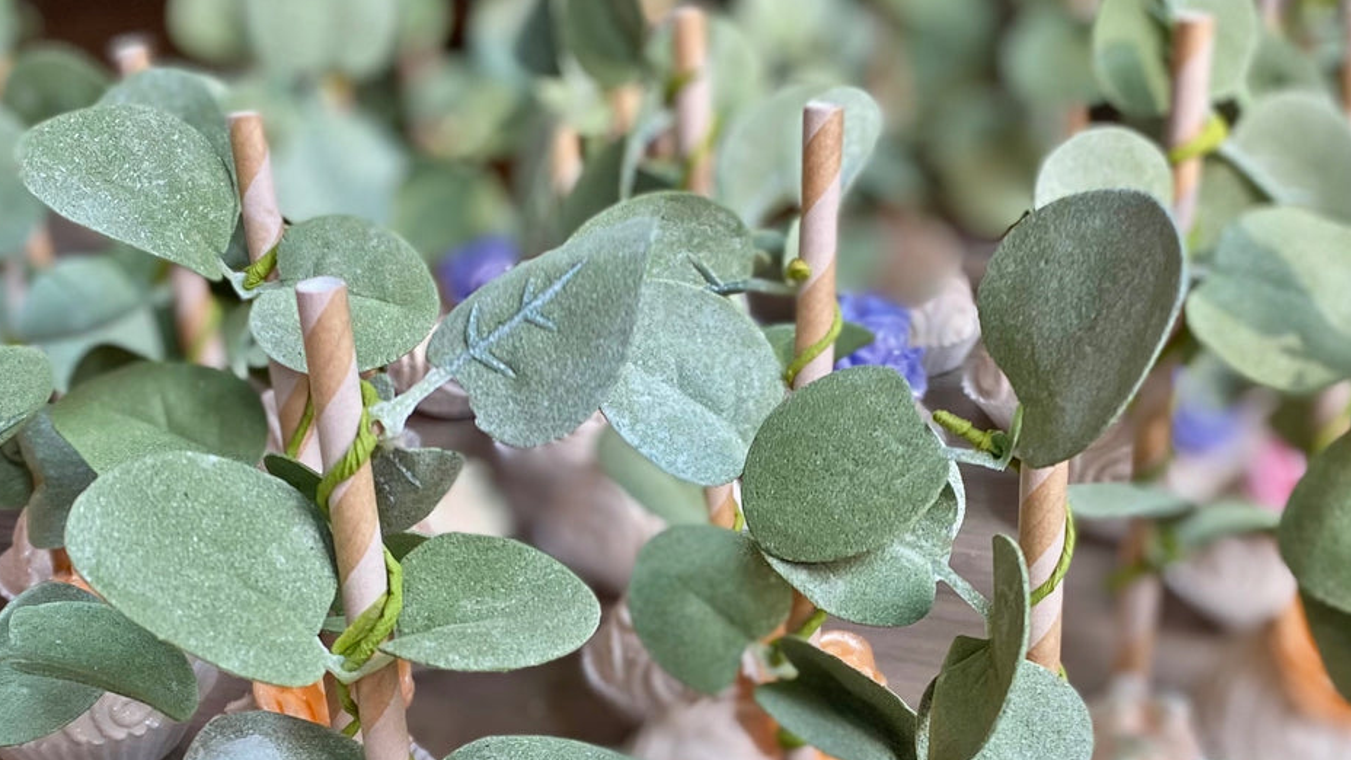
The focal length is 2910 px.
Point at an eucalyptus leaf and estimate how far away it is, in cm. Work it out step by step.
Location: (1080, 312)
Edge pixels: (1031, 463), (1120, 191)
Size in pixels = sqrt((1120 - 1031)^2 + (463 - 191)^2) = 286 px
True size: about 3.3 cm
Depth = focal length * true size / size in pixels = 2910 * 3.3 / 286 = 33.6 cm
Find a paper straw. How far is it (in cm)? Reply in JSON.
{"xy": [387, 680], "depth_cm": 36.0}
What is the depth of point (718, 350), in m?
0.37
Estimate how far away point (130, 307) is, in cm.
48.0
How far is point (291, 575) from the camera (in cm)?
34.8
